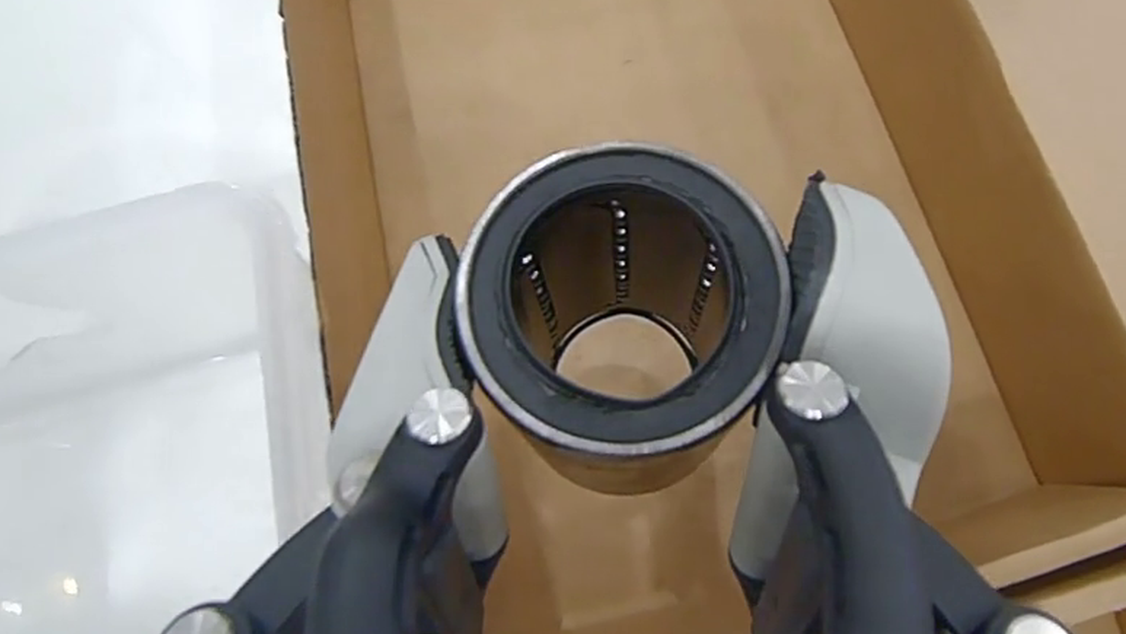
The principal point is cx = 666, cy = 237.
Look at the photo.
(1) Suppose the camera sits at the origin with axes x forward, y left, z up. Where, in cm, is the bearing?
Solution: [10.2, 0.5, -2.6]
